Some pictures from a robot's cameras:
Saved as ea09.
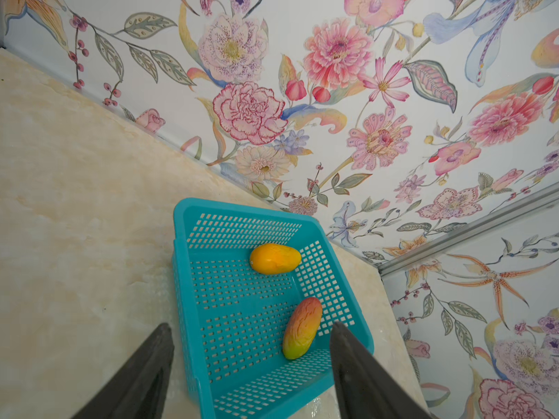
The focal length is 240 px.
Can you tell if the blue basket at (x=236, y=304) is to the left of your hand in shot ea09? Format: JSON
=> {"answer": true}
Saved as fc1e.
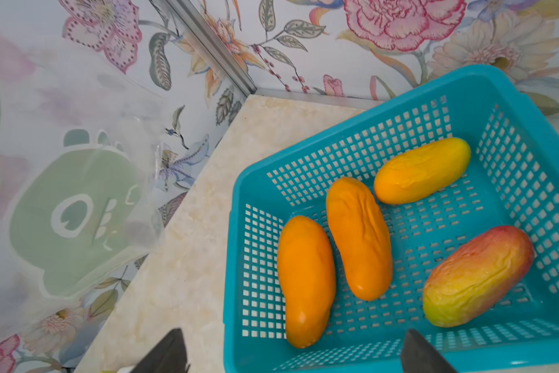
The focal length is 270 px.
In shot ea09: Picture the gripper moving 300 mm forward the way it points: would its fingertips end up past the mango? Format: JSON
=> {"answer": true}
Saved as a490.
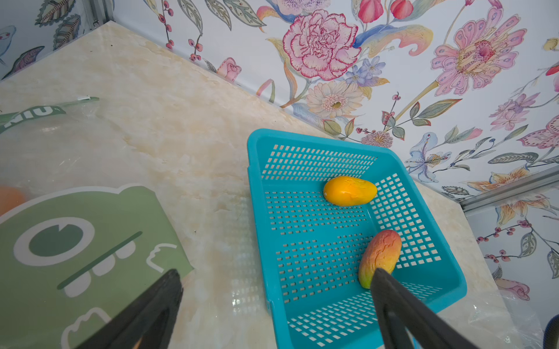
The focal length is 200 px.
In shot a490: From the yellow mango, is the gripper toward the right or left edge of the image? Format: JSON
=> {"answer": "left"}
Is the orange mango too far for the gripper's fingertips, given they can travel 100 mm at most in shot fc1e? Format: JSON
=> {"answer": true}
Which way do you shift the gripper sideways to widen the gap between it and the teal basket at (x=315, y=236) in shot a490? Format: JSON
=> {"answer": "left"}
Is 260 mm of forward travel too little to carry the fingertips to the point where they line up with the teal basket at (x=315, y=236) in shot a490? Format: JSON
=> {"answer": false}
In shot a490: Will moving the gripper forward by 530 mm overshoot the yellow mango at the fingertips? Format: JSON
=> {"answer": true}
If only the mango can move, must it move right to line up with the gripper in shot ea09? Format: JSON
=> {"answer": false}
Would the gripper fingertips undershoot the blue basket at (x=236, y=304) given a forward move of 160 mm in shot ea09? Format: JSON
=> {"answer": true}
